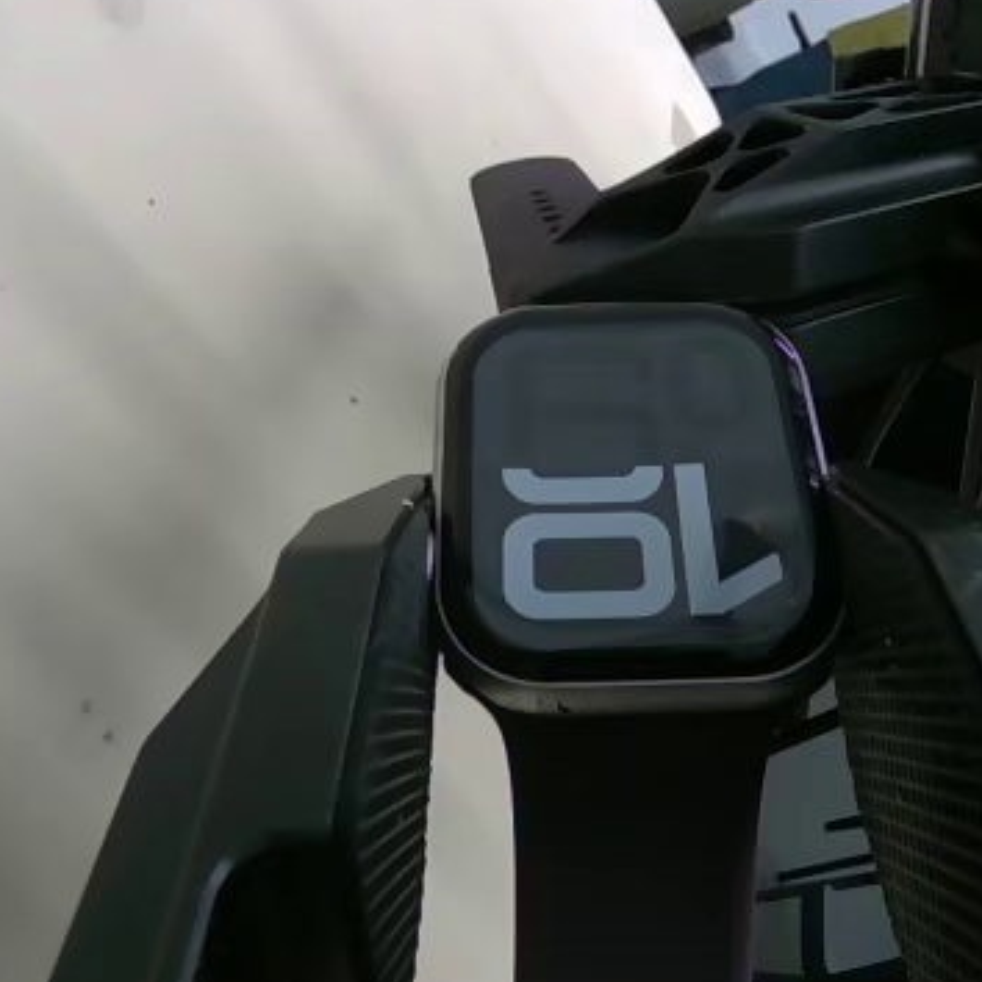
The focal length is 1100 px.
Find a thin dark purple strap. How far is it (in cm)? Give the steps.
Pixel: (636, 805)
Opposite edges: (517, 891), (750, 891)
Size in pixels = 750 - 517 = 233 px
Physical size: about 2.0 cm
Depth = focal length * physical size / size in pixels = 1100 * 2.0 / 233 = 9.4 cm
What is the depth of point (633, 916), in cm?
9.0
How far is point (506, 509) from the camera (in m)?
0.093
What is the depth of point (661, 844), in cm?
9.0
